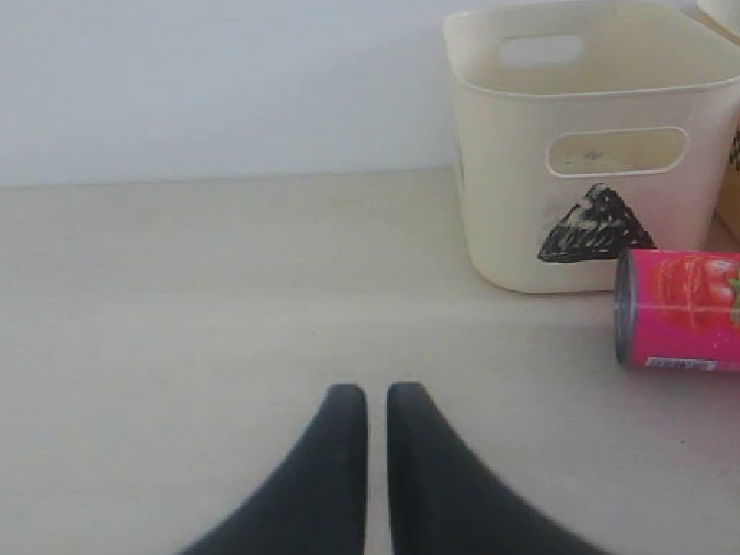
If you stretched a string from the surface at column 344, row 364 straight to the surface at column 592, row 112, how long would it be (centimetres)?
Straight line: 20.8 cm.
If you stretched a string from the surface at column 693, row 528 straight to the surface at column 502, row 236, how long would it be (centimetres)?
Straight line: 21.1 cm.
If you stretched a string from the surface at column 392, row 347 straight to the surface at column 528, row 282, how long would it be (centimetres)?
Straight line: 10.6 cm.
